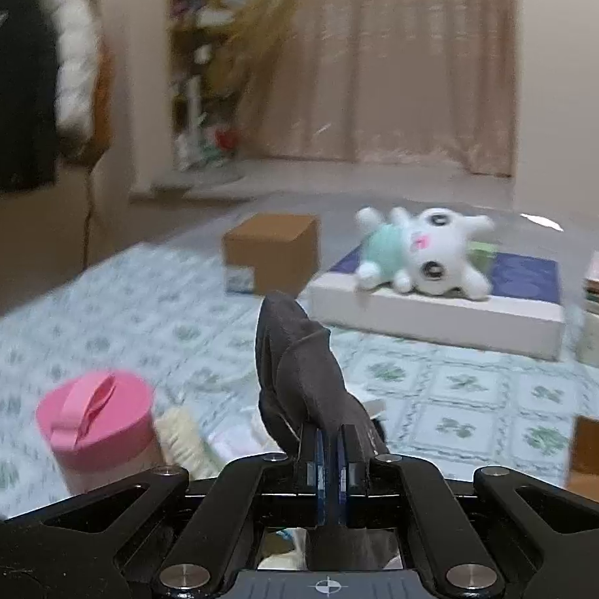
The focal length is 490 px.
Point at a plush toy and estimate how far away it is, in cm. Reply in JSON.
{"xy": [420, 254], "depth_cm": 63.9}
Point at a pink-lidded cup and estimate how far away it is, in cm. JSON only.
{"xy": [97, 422], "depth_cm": 29.9}
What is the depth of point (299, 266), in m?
0.807
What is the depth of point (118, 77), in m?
1.643
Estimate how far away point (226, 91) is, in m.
2.232
